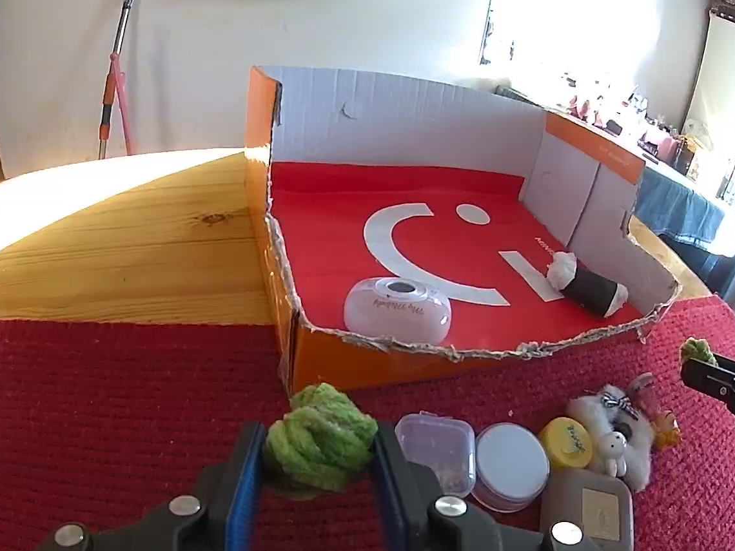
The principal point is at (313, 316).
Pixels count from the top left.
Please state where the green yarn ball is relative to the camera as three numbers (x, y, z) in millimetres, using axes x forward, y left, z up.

(102, -1, -30)

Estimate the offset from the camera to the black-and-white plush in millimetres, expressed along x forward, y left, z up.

(217, -178, 31)

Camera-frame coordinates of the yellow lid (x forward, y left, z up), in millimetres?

(145, -111, -49)

